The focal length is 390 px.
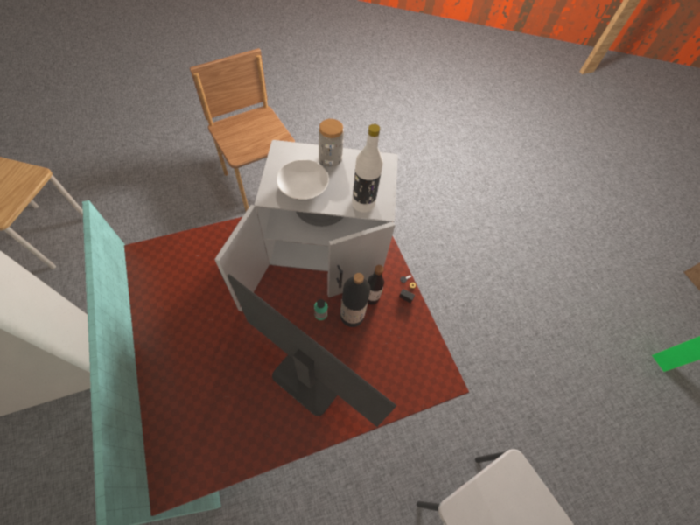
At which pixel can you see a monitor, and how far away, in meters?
(311, 364), 1.081 meters

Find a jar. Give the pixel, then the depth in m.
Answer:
(331, 143), 1.218 m

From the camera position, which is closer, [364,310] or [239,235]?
[239,235]

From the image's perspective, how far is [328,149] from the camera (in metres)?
1.241

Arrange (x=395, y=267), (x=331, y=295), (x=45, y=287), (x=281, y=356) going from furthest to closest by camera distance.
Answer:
(x=45, y=287)
(x=395, y=267)
(x=331, y=295)
(x=281, y=356)

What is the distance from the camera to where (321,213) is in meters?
1.220

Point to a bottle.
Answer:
(354, 300)

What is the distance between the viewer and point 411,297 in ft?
4.839

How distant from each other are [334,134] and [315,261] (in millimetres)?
537

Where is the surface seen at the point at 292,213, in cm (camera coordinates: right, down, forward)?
(-21.0, -17.8, 143.8)

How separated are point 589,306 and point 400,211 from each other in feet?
4.562

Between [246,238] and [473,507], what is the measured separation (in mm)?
1361

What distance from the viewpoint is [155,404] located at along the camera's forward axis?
1264mm

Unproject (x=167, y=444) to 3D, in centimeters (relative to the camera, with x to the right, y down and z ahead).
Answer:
(-56.3, 56.1, 121.0)

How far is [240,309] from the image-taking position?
4.657 feet

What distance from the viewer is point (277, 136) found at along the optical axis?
2.498 metres

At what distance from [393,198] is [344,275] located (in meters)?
0.317

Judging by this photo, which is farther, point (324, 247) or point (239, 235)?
point (324, 247)

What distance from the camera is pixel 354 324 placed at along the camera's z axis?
1.411 m

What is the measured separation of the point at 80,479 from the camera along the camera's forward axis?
6.238 ft
